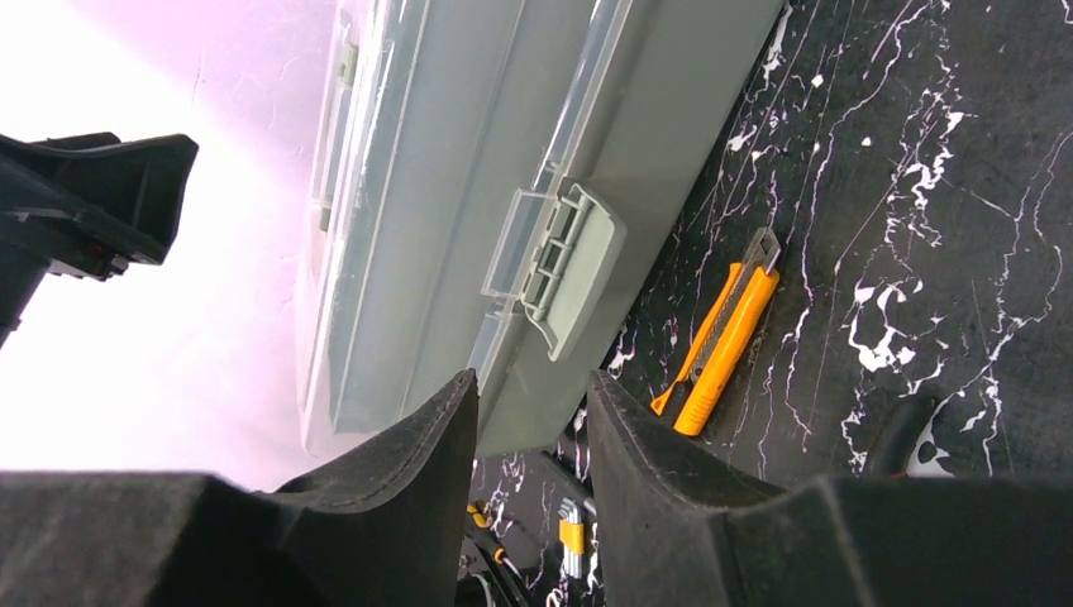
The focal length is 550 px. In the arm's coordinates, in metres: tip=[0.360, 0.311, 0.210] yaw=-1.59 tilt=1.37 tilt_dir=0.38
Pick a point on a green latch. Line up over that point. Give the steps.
Green latch: pixel (571, 259)
Going straight down, the gripper lands at: (897, 398)
Error right in the image ≈ -0.114 m
Error up in the image ≈ 0.084 m
Image right, in the arm's axes = (cos(yaw), sin(yaw)) = (cos(-1.59), sin(-1.59)) = (-0.019, -1.000)
Image up, in the arm's axes = (-sin(yaw), cos(yaw)) = (1.000, -0.019)
Move = error right · image right + error up · image up = -0.114 · (-0.019, -1.000) + 0.084 · (1.000, -0.019) = (0.086, 0.112) m
New position = tip + move = (0.360, 0.311) + (0.086, 0.112) = (0.446, 0.423) m
Distance to move = √(0.086² + 0.112²) = 0.141 m
Already lined up (within 0.02 m)? 0.141 ≥ 0.02, so no
